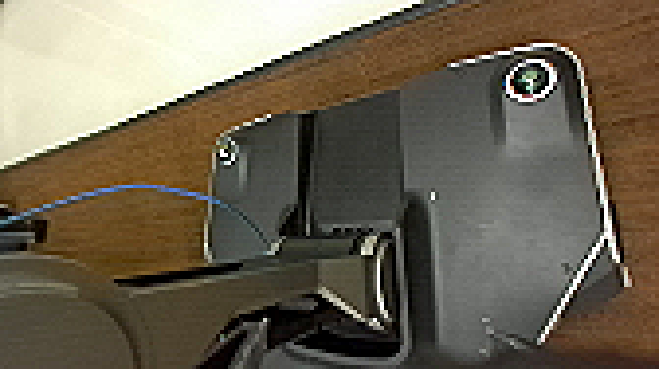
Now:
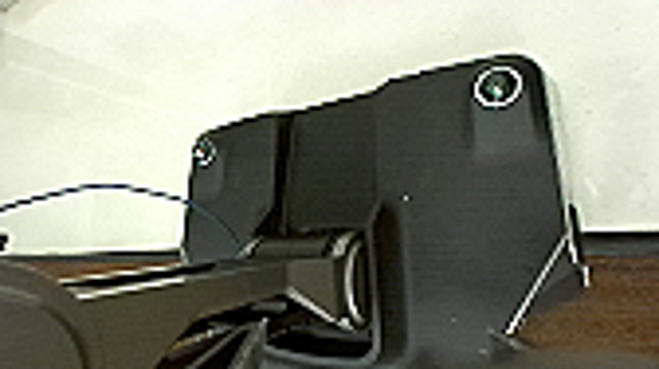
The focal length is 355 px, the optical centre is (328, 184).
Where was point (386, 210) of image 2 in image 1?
[414, 207]
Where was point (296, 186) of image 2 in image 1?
[320, 185]
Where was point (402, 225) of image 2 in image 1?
[430, 224]
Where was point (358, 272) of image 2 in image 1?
[387, 272]
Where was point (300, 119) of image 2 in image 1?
[322, 118]
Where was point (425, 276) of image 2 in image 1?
[456, 276]
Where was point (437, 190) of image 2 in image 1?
[467, 187]
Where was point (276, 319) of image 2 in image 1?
[302, 319]
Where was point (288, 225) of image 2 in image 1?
[312, 225]
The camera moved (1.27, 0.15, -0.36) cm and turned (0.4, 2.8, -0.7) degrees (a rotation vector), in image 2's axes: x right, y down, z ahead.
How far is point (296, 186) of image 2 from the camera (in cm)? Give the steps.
Same point in image 1: (320, 185)
Lens distortion: small
Corrected for the turn = (320, 185) rotated by (-0.4, -2.8, 0.7) degrees = (303, 187)
Disparity in x = 303 - 296 = 7 px, too small to triangulate
Estimated depth ~ 63.8 cm
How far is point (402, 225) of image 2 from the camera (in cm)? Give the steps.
Same point in image 1: (430, 224)
Lens distortion: small
Corrected for the turn = (430, 224) rotated by (-0.4, -2.8, 0.7) degrees = (411, 227)
Disparity in x = 411 - 402 = 9 px, too small to triangulate
Estimated depth ~ 48.2 cm
